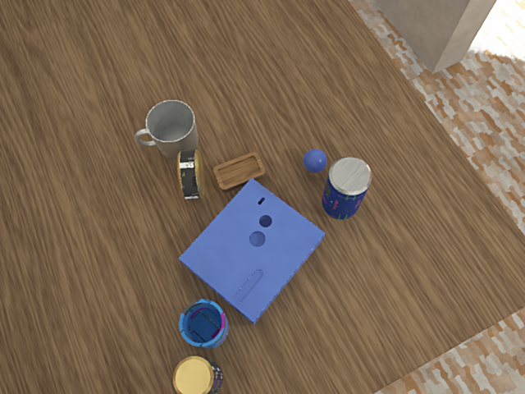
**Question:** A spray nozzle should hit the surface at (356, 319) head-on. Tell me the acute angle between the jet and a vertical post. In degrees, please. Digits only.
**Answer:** 0

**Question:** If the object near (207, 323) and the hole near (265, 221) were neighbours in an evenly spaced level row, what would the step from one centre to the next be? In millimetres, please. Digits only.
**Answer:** 194

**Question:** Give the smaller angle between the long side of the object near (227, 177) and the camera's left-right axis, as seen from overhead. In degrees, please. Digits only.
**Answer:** 23

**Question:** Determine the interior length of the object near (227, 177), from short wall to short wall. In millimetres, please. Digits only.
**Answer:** 73

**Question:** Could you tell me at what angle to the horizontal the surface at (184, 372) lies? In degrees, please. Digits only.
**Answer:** 0

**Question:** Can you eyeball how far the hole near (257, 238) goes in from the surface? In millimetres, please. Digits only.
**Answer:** 10

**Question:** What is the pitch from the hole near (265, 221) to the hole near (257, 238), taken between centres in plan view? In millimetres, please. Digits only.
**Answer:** 34

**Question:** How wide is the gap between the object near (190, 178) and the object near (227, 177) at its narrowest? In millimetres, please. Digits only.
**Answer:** 18

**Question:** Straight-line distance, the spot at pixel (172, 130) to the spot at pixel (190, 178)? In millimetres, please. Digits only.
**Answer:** 164

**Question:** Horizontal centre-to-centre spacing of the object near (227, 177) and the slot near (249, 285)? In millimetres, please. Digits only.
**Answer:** 212

